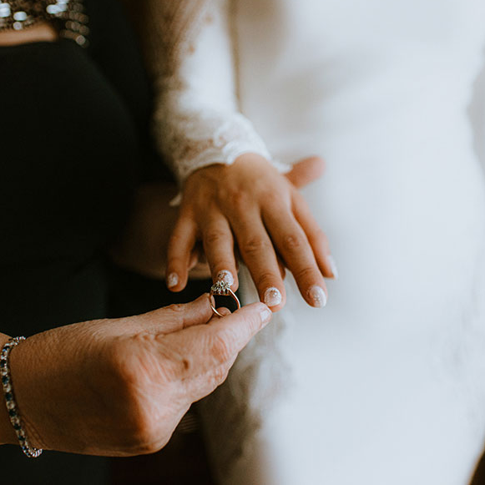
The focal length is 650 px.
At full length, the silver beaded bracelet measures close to 63 millimeters.
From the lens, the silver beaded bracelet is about 351 millimeters away.
